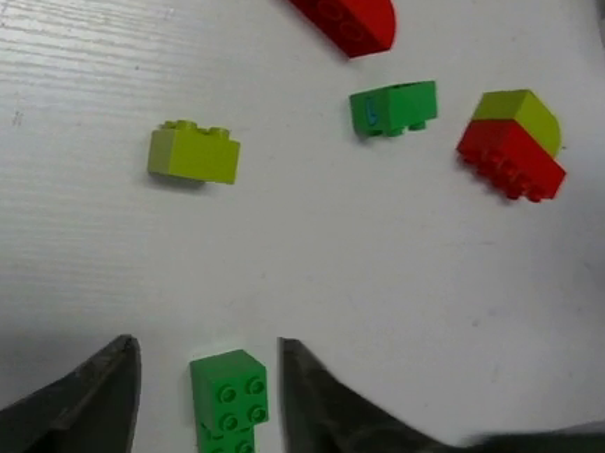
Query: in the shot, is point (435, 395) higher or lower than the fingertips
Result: Lower.
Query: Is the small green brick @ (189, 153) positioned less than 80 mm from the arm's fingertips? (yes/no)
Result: No.
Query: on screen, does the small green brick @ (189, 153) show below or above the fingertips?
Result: Above.
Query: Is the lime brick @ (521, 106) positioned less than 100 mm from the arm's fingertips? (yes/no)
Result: No.
